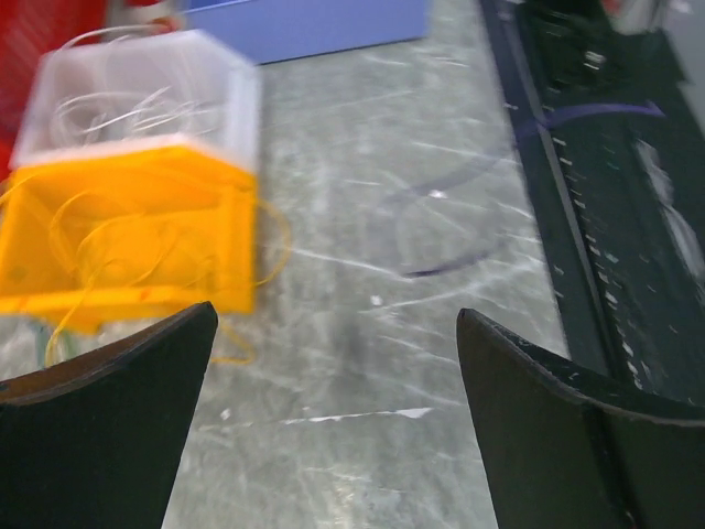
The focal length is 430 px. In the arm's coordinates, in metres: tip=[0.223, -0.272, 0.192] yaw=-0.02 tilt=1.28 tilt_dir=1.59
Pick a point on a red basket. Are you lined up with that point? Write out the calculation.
Red basket: at (35, 27)
Going straight down, the gripper lands at: (382, 387)
Gap right in the image: about -0.295 m
Gap up in the image: about 0.301 m
Image right, in the arm's axes = (cos(yaw), sin(yaw)) = (cos(-0.02), sin(-0.02)) = (1.000, -0.020)
Image up, in the arm's axes = (-sin(yaw), cos(yaw)) = (0.020, 1.000)
Move = gap right * image right + gap up * image up = -0.295 * (1.000, -0.020) + 0.301 * (0.020, 1.000) = (-0.289, 0.307) m
Goal = tip + move = (0.223, -0.272) + (-0.289, 0.307) = (-0.066, 0.035) m
Length of the move = sqrt((-0.289)^2 + 0.307^2) = 0.422 m
Lined up (within 0.02 m)? 0.422 >= 0.02, so no
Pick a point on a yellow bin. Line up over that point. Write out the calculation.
Yellow bin: at (130, 236)
Going straight down, the gripper lands at: (382, 387)
Gap right in the image: about -0.225 m
Gap up in the image: about 0.133 m
Image right, in the arm's axes = (cos(yaw), sin(yaw)) = (cos(-0.02), sin(-0.02)) = (1.000, -0.020)
Image up, in the arm's axes = (-sin(yaw), cos(yaw)) = (0.020, 1.000)
Move = gap right * image right + gap up * image up = -0.225 * (1.000, -0.020) + 0.133 * (0.020, 1.000) = (-0.222, 0.138) m
Goal = tip + move = (0.223, -0.272) + (-0.222, 0.138) = (0.001, -0.134) m
Length of the move = sqrt((-0.222)^2 + 0.138^2) = 0.261 m
Lined up already (within 0.02 m)? 0.261 >= 0.02, so no
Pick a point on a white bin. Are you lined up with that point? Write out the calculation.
White bin: at (121, 96)
Going straight down, the gripper lands at: (382, 387)
Gap right in the image: about -0.230 m
Gap up in the image: about 0.254 m
Image right, in the arm's axes = (cos(yaw), sin(yaw)) = (cos(-0.02), sin(-0.02)) = (1.000, -0.020)
Image up, in the arm's axes = (-sin(yaw), cos(yaw)) = (0.020, 1.000)
Move = gap right * image right + gap up * image up = -0.230 * (1.000, -0.020) + 0.254 * (0.020, 1.000) = (-0.225, 0.259) m
Goal = tip + move = (0.223, -0.272) + (-0.225, 0.259) = (-0.002, -0.013) m
Length of the move = sqrt((-0.225)^2 + 0.259^2) = 0.343 m
Lined up (within 0.02 m)? 0.343 >= 0.02, so no
